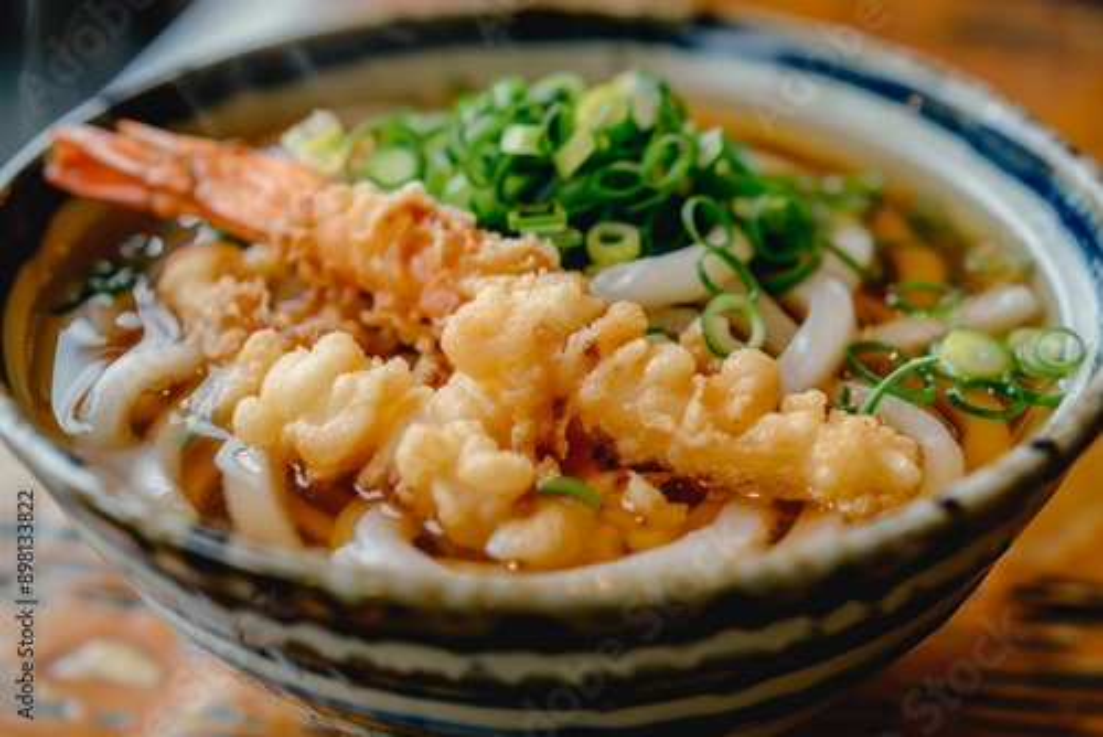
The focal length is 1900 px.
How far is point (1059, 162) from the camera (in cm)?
32.0
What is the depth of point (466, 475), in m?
0.255
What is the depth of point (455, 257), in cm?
29.9
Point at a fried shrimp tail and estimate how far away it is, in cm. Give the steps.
Pixel: (303, 219)
Edges: (56, 140), (554, 268)
Span in pixels = √((554 − 56)² + (268 − 140)²) = 514 px
Physical span ≈ 8.5 cm
Distance from the camera = focal length × physical span / span in pixels = 1900 × 8.5 / 514 = 31.4 cm
